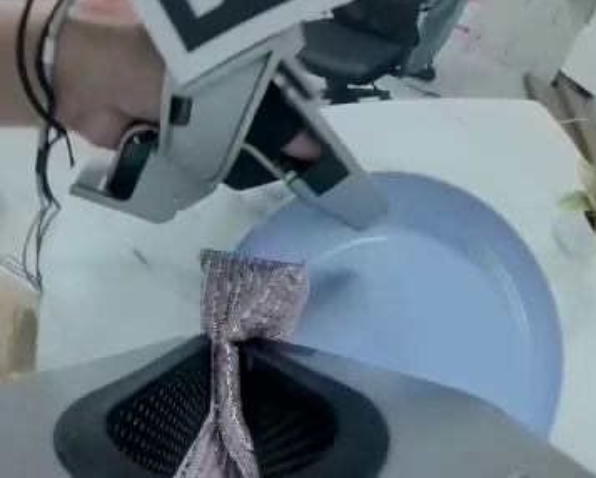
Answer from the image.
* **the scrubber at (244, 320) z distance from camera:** 4.3 inches
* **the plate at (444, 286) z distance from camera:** 7.5 inches
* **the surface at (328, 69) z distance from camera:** 33.2 inches
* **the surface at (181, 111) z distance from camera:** 2.8 inches
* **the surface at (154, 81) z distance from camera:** 2.9 inches
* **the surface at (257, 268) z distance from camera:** 4.9 inches
